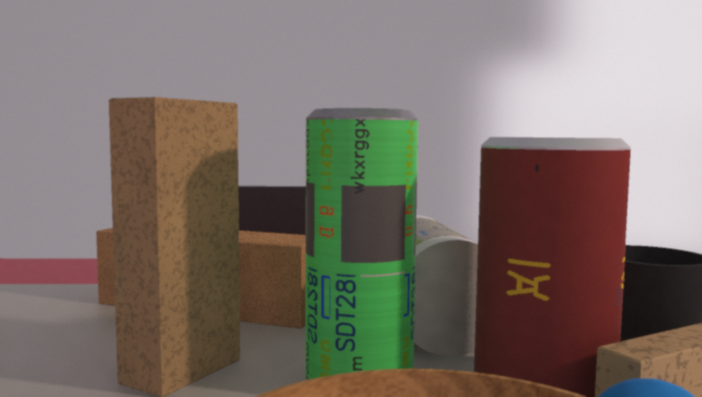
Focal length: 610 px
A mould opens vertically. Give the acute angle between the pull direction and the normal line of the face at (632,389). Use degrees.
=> 23
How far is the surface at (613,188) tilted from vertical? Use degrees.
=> 0
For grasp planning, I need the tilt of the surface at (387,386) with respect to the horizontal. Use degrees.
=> 79
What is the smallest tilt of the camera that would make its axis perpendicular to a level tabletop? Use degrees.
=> 84
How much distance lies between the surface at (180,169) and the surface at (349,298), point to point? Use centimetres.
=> 9.8
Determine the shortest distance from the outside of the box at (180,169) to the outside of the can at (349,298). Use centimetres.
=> 4.4
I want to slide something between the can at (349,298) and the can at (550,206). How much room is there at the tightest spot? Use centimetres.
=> 3.0
